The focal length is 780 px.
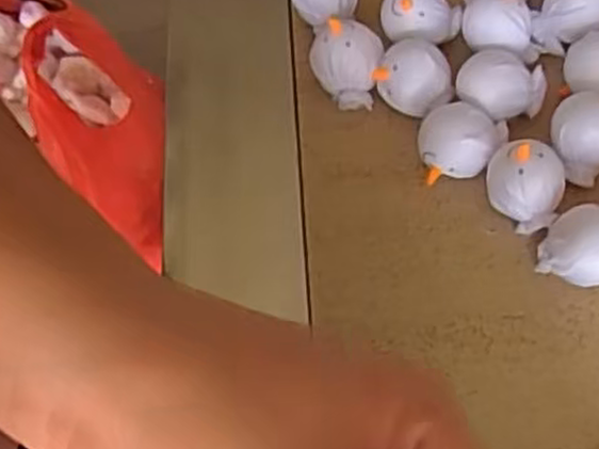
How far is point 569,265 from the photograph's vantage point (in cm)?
23.5

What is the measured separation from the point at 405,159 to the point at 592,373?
0.10m

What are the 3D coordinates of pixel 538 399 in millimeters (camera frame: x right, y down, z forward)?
(76, 55, 239)

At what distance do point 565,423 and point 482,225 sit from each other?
0.07 meters

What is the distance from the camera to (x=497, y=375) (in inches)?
9.64

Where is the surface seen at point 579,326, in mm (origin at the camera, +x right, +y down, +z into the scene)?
(91, 34, 245)

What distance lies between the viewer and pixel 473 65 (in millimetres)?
268

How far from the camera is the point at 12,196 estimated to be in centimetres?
22.1

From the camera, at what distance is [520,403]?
0.787 feet

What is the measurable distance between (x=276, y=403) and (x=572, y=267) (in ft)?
0.39

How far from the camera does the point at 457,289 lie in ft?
0.85

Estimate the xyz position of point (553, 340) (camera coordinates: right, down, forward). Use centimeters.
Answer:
(8.3, 3.8, 24.5)

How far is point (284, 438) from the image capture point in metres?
0.15

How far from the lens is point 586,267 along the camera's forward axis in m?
0.23

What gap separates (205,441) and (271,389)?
0.052 feet

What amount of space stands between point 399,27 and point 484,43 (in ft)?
0.11

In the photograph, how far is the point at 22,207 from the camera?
0.22 metres

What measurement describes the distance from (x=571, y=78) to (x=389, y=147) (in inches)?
2.76
